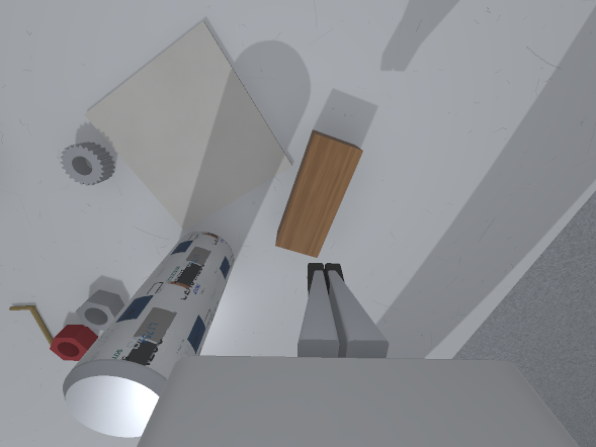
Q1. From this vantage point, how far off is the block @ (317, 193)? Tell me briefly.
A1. Close to 196 mm.

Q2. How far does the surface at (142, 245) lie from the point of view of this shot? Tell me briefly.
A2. 243 mm.

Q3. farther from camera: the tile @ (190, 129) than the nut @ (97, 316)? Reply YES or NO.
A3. NO

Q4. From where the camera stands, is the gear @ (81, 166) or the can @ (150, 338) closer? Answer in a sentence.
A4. It's the can.

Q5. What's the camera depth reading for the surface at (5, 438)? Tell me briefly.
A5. Approximately 365 mm.

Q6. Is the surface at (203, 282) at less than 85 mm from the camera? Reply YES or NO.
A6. NO

